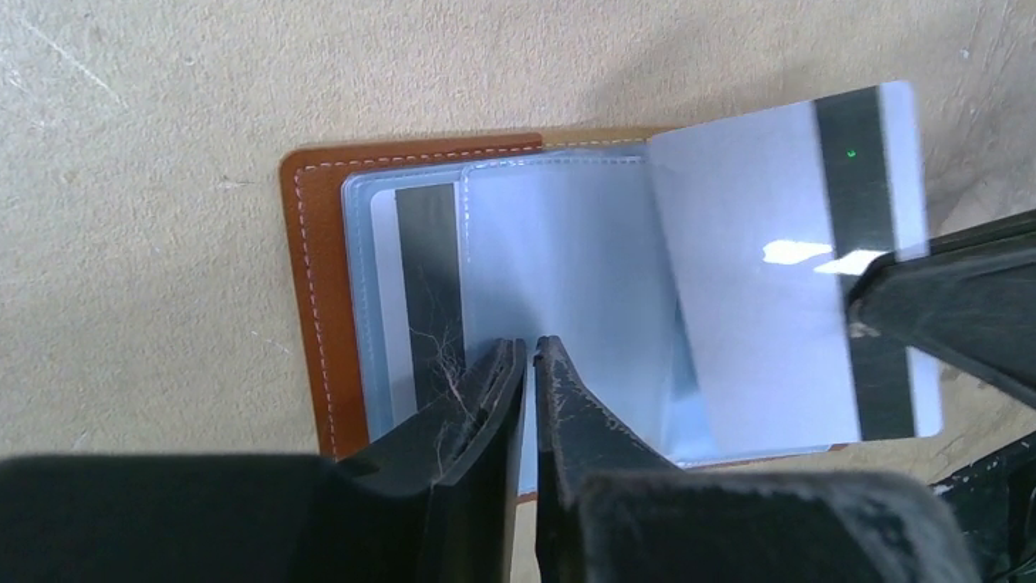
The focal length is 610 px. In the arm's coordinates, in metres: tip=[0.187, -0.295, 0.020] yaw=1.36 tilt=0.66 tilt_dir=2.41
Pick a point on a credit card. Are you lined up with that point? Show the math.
Credit card: at (758, 283)
Spot straight below the gripper: (513, 332)
Error right in the image: about 0.049 m
Error up in the image: about 0.019 m
Image right, in the arm's axes = (cos(yaw), sin(yaw)) = (cos(1.36), sin(1.36)) = (0.209, 0.978)
Image up, in the arm's axes = (-sin(yaw), cos(yaw)) = (-0.978, 0.209)
Move = error right * image right + error up * image up = 0.049 * (0.209, 0.978) + 0.019 * (-0.978, 0.209) = (-0.008, 0.052) m
Goal = tip + move = (0.187, -0.295) + (-0.008, 0.052) = (0.179, -0.243) m
Length of the move = sqrt((-0.008)^2 + 0.052^2) = 0.053 m
Lined up (within 0.02 m)? 0.053 >= 0.02, so no
